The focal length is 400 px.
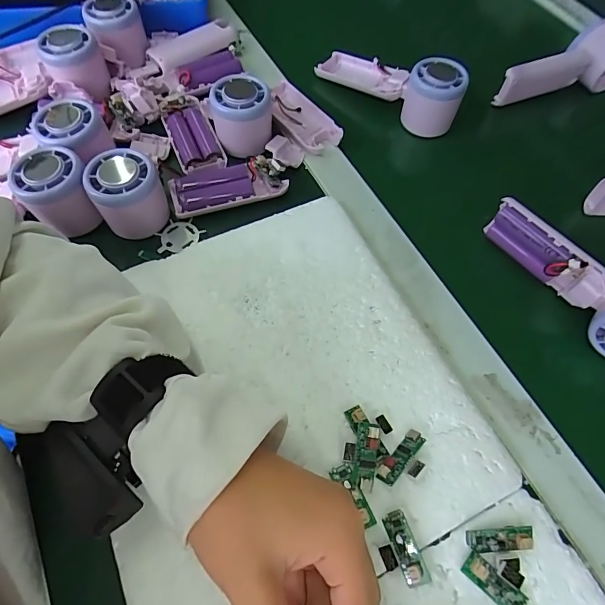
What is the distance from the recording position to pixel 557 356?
1.175 ft

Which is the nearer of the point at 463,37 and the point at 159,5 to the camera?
the point at 159,5

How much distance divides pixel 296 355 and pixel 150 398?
0.386 feet

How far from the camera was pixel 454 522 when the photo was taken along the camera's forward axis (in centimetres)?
25.4

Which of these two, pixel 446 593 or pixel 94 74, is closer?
pixel 446 593

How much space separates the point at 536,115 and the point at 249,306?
1.371 feet

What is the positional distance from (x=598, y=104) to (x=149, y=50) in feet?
1.709

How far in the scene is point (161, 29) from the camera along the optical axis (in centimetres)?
46.1

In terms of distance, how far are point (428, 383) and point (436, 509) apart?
8.0cm

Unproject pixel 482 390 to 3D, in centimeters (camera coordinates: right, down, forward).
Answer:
(13.5, 6.6, 30.3)

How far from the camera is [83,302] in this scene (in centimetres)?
24.2

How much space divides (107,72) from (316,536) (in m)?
0.470

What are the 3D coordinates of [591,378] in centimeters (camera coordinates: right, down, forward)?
(24.5, 6.5, 34.3)

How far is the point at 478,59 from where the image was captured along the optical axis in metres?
1.053

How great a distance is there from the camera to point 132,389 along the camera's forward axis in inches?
8.47

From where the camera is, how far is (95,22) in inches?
16.03

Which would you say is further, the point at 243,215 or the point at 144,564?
the point at 243,215

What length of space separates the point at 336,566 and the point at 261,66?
49.0 centimetres

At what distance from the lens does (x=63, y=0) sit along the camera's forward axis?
0.439 meters

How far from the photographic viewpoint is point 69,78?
391 mm

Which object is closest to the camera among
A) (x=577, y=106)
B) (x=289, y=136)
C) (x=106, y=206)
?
(x=106, y=206)

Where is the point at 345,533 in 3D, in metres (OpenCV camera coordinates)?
(0.020, 0.109, 0.190)

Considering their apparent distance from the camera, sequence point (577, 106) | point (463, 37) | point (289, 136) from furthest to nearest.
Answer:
1. point (463, 37)
2. point (577, 106)
3. point (289, 136)
